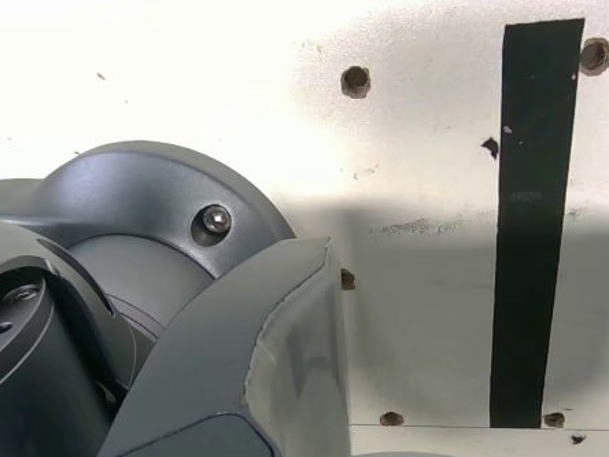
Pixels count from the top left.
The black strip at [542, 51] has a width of 0.019 meters.
